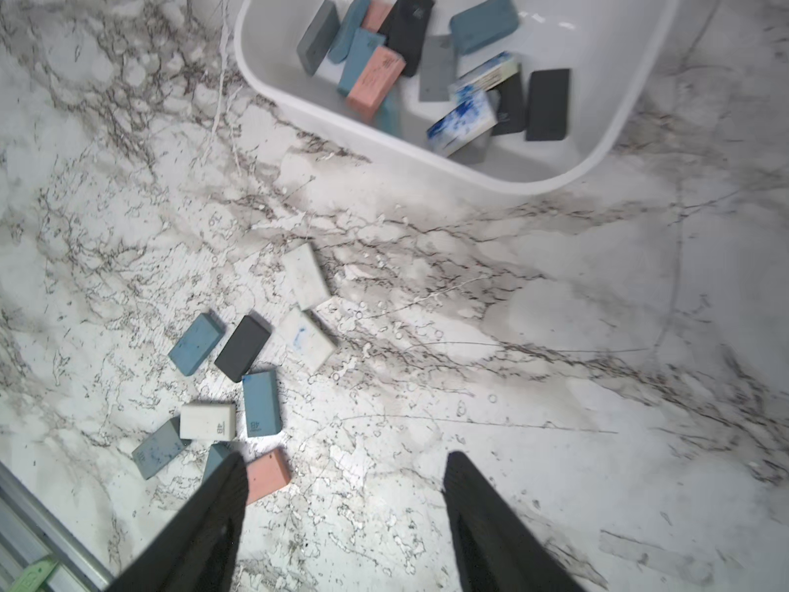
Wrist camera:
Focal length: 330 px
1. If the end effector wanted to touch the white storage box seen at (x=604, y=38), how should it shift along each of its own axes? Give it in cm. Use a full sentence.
The TCP reaches the white storage box seen at (x=604, y=38) after a tool-frame translation of 17.0 centimeters right, 12.8 centimeters up and 20.6 centimeters forward.
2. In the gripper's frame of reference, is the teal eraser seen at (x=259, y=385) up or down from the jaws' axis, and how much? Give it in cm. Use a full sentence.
The gripper's vertical error to the teal eraser seen at (x=259, y=385), expressed in its own frame, is 9.2 centimeters down.
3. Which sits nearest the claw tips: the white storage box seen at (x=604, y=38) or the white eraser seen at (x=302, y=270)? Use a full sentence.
The fingertips lie closer to one of the white storage box and the white eraser seen at (x=302, y=270): the white eraser.
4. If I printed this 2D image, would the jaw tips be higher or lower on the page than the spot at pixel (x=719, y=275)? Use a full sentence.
The jaw tips are lower in the 2D image.
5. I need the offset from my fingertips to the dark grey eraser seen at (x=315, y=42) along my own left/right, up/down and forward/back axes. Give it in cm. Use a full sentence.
The move that takes the tool tip to the dark grey eraser seen at (x=315, y=42), in its own frame, is 2.8 centimeters left, 13.3 centimeters up and 25.7 centimeters forward.
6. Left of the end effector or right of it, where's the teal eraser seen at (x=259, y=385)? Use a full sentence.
From the hand's current position, the teal eraser seen at (x=259, y=385) is to the left.
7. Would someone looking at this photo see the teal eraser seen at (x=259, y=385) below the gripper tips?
No.
